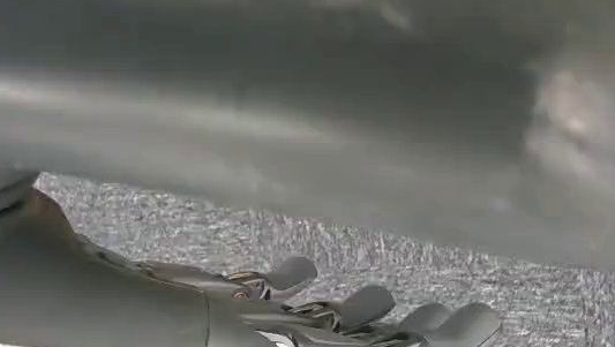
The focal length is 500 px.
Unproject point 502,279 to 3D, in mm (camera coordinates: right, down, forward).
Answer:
(253, 138, 620)

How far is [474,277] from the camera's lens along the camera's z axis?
638 millimetres

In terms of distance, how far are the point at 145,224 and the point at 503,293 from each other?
0.596 metres

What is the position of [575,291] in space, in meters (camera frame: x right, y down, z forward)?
(0.332, 0.146, 0.580)

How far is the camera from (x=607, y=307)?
1.848 ft

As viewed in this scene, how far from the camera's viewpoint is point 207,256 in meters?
0.832

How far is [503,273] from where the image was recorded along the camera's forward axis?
24.40 inches

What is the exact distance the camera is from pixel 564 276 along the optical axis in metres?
0.583

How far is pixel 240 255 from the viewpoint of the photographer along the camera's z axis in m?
0.804

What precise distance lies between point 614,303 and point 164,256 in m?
0.686

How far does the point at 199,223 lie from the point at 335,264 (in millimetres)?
245

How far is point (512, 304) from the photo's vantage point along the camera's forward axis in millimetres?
617

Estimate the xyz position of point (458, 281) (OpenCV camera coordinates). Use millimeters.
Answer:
(203, 146, 648)

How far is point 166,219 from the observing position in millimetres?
868

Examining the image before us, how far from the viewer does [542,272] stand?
59.5 centimetres
